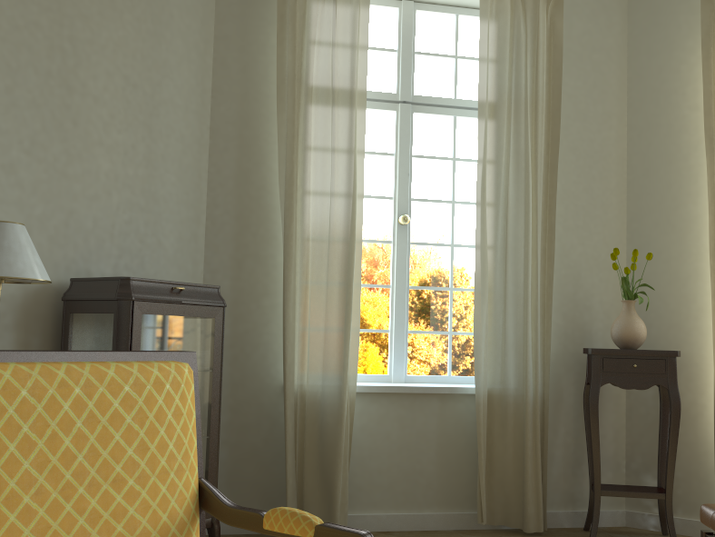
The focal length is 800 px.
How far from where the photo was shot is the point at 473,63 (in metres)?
5.46

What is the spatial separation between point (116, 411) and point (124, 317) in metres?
1.80

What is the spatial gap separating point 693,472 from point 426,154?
8.55 feet

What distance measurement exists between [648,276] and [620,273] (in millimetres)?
369

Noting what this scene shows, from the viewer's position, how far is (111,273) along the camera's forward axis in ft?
13.7

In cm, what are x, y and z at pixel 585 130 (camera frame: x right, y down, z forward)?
(149, -90, 522)

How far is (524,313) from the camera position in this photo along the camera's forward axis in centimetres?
484

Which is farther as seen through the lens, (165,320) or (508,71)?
(508,71)

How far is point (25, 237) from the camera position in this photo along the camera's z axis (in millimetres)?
3197

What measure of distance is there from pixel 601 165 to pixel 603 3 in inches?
43.0

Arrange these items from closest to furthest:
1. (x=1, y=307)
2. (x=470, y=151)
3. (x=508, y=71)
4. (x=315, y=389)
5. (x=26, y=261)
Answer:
(x=26, y=261) → (x=1, y=307) → (x=315, y=389) → (x=508, y=71) → (x=470, y=151)

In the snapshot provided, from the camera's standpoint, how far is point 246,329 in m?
4.73

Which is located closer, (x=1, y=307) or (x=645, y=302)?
(x=1, y=307)

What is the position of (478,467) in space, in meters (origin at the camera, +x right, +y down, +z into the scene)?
(0.72, 1.17, 4.72)

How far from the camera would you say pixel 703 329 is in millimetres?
4892

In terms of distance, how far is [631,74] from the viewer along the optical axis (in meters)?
5.30

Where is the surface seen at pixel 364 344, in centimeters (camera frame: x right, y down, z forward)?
(4, 49, 517)

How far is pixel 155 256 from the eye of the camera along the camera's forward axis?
4.43 meters

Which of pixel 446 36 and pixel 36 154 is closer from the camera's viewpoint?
pixel 36 154

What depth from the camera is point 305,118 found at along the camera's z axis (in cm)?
471

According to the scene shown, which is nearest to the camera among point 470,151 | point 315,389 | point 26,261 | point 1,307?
point 26,261

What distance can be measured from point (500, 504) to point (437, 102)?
261 cm

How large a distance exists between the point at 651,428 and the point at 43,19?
4160mm
